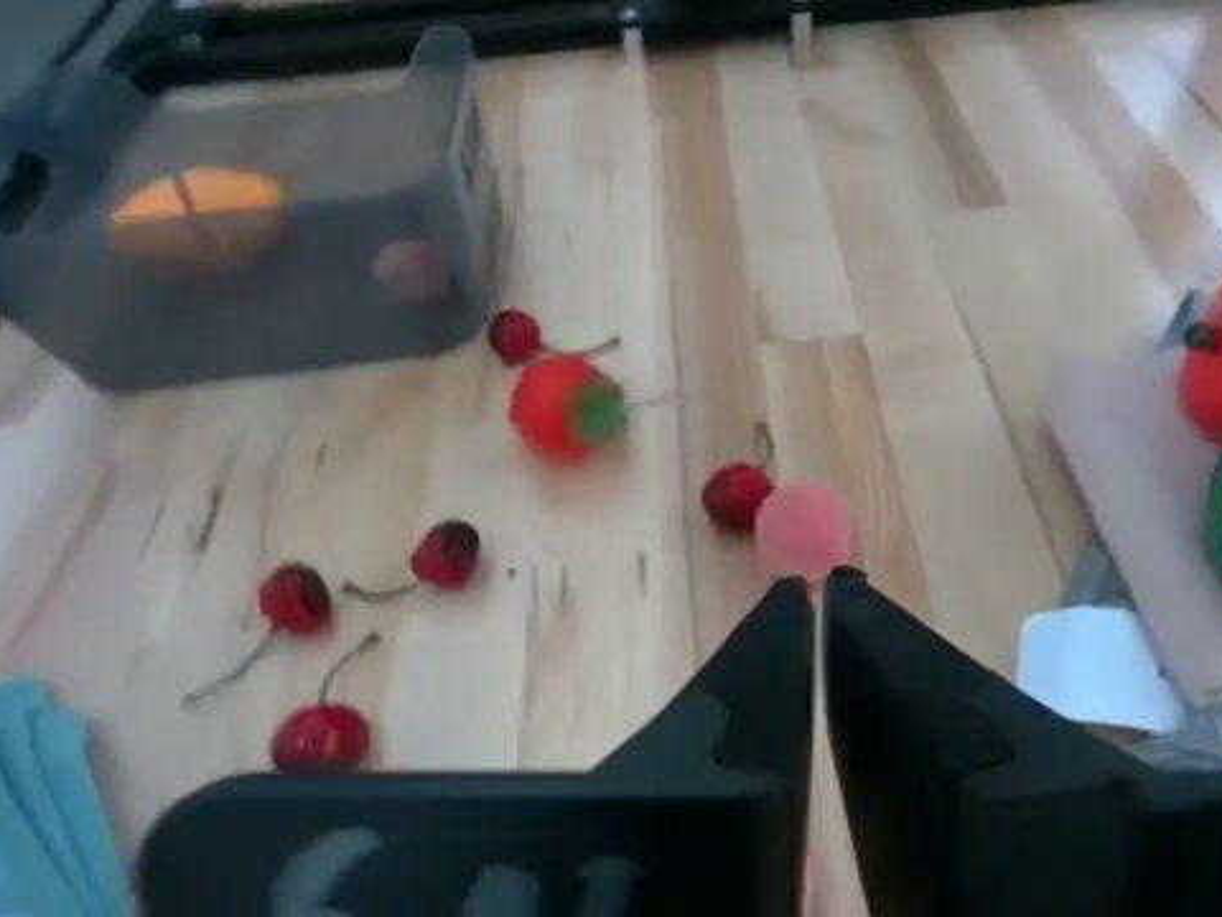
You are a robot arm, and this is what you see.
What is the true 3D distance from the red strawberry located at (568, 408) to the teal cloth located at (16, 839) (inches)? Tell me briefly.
From the red strawberry located at (568, 408) to the teal cloth located at (16, 839) it is 7.7in.

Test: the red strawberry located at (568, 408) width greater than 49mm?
no

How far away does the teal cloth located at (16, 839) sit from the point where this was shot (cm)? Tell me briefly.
Seen from the camera, the teal cloth located at (16, 839) lies at a depth of 21.5cm.

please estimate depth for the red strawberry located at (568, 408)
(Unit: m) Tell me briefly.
Measured from the camera, the red strawberry located at (568, 408) is 0.300m away.

